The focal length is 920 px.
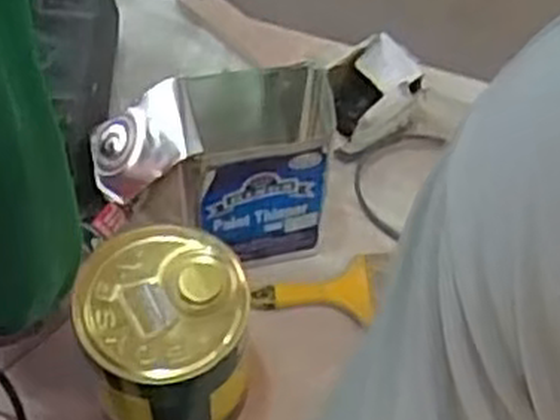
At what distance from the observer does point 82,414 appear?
107.8cm

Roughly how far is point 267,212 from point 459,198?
72.8 centimetres

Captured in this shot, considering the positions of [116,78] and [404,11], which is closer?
[116,78]

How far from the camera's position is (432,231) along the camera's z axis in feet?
1.044

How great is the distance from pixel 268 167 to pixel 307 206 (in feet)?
0.312

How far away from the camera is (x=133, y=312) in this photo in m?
0.867

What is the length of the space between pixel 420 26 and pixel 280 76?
27.88 inches

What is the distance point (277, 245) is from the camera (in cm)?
109.0

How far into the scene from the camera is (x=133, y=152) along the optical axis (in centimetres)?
95.8

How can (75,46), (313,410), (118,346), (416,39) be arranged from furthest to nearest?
(416,39), (75,46), (313,410), (118,346)

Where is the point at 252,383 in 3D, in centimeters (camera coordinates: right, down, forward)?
(-3.0, 18.9, 101.8)

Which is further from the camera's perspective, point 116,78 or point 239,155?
point 116,78

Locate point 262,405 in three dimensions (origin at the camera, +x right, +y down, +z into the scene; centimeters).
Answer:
(-1.9, 21.2, 101.3)

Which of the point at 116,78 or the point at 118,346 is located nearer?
the point at 118,346

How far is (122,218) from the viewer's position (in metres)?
1.090

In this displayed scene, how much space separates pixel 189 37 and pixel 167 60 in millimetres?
59

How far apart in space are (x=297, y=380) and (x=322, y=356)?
38 millimetres

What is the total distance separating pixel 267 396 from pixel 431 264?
727 millimetres

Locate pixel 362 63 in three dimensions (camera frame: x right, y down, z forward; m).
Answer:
(0.107, -0.190, 1.187)

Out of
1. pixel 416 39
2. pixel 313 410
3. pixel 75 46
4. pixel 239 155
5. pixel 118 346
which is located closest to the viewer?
pixel 118 346

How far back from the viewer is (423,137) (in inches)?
47.92

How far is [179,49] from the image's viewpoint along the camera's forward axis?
129.8 centimetres

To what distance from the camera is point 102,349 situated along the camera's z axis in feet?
2.780
